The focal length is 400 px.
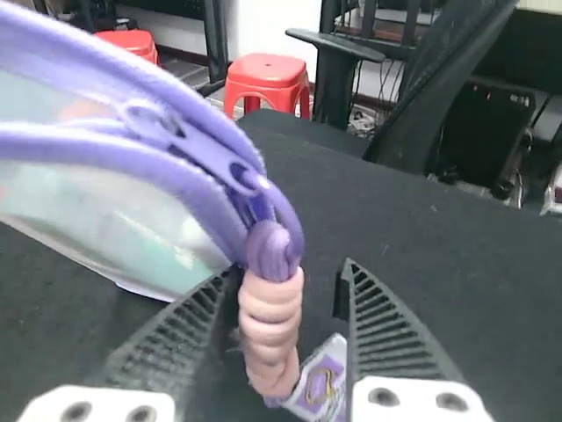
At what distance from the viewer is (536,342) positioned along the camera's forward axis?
0.231 metres

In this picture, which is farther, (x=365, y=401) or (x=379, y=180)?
(x=379, y=180)

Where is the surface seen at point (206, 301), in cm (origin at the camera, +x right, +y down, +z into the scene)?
(-1.8, 2.6, 10.7)

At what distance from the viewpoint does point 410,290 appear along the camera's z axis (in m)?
0.260

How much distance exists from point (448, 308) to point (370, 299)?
0.169 meters

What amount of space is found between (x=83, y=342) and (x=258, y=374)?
0.154 meters

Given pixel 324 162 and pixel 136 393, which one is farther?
pixel 324 162

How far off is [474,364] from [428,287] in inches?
2.09

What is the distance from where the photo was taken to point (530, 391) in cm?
21.1

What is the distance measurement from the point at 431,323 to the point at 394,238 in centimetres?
7.1

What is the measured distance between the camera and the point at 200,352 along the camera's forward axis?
8.9 centimetres

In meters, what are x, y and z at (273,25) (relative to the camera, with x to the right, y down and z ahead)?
(-0.012, -0.895, 1.987)

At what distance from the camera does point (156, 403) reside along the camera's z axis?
73 millimetres

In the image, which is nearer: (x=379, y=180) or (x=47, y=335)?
(x=47, y=335)

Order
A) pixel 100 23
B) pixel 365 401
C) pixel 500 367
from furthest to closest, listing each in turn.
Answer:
1. pixel 100 23
2. pixel 500 367
3. pixel 365 401

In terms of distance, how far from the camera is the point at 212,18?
1942mm

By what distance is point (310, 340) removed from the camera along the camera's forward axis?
238 millimetres

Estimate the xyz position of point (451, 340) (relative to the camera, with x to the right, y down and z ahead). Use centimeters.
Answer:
(10.2, 7.8, 23.2)

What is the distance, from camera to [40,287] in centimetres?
26.3

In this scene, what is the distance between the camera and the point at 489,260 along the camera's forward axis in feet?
0.908

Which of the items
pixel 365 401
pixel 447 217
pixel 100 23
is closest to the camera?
pixel 365 401

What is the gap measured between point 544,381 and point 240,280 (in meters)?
0.195
